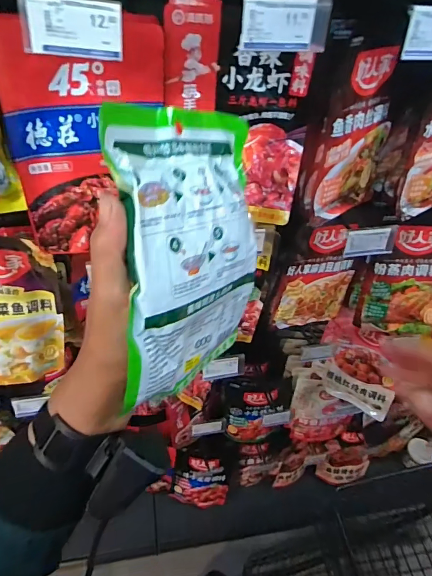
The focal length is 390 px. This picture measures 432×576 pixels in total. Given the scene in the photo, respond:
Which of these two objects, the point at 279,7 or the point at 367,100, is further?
the point at 367,100

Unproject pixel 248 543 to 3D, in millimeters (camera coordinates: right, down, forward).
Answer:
(120, 940, 1440)

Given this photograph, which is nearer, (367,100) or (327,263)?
(367,100)

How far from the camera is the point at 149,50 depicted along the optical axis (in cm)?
43.9

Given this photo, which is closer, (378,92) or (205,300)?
(205,300)

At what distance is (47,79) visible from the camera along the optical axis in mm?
422

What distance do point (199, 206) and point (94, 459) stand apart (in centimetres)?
20.2

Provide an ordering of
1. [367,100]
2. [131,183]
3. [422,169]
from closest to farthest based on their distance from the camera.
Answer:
[131,183], [367,100], [422,169]

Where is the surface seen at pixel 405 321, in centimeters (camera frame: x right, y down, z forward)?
(36.0, 6.4, 74.6)

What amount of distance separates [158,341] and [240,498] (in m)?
1.381

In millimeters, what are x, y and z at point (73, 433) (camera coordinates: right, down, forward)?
(-102, 105, 282)

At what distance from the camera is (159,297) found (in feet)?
0.819

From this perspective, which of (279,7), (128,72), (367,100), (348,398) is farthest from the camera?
(348,398)

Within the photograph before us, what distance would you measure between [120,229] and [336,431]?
3.575 feet

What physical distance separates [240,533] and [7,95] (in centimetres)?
151.6

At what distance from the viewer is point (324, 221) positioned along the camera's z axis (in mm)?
574

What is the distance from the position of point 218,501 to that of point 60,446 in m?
1.097

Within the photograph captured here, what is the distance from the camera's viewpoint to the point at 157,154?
253mm

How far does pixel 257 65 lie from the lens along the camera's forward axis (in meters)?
0.477

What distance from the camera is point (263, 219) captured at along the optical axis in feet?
1.797

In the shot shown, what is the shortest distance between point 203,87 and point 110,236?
13.40 inches

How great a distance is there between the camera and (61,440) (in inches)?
11.05

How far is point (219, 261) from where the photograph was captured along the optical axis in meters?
0.287
